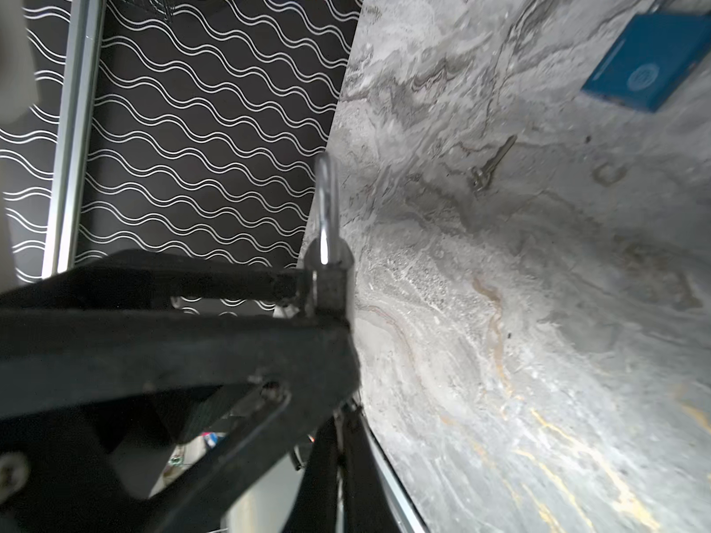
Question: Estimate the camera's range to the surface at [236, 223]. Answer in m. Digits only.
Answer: 0.587

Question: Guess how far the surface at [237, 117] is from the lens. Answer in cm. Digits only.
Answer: 53.7

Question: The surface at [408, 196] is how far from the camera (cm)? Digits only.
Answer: 30.9

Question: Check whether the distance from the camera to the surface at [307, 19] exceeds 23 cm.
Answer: yes

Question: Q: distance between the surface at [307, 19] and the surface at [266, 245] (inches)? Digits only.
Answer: 16.2

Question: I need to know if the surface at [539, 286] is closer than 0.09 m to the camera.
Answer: no

